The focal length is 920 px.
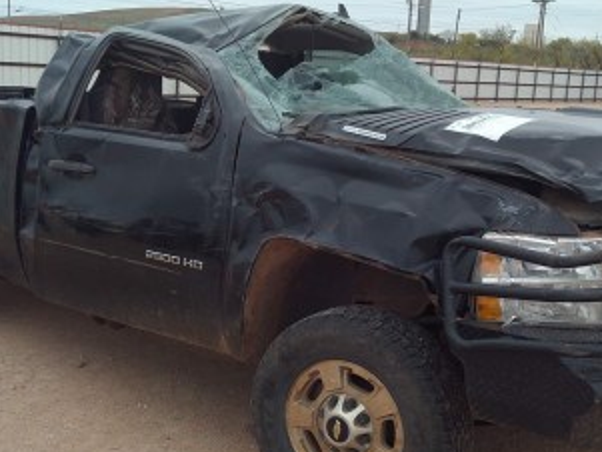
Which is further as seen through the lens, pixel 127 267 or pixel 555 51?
pixel 555 51

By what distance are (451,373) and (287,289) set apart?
811mm

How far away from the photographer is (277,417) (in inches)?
137

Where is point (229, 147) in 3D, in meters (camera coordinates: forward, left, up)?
(3.69, 0.29, 0.31)

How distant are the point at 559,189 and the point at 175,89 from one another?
2290mm

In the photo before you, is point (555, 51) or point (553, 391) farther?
point (555, 51)

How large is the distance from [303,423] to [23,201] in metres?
1.98

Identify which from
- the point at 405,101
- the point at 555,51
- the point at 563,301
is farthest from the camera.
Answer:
the point at 555,51

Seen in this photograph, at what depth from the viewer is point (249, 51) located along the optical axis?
13.6 ft

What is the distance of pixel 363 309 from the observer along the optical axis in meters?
3.31

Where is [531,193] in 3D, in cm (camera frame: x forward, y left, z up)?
(307, -77, 11)

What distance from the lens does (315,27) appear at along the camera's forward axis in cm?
468

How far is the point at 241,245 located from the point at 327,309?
43 centimetres

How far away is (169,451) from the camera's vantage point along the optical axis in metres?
4.01

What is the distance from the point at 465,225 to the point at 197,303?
4.25 ft

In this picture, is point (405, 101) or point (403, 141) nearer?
point (403, 141)

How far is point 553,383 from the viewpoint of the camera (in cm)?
285

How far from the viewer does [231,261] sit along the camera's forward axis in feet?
11.9

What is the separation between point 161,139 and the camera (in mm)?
3997

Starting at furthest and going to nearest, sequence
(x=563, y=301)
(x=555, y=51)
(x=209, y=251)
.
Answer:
(x=555, y=51) > (x=209, y=251) > (x=563, y=301)

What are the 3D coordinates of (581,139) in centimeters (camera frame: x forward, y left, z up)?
(310, -94, 29)

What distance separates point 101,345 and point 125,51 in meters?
1.79

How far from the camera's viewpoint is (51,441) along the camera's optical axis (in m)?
4.05
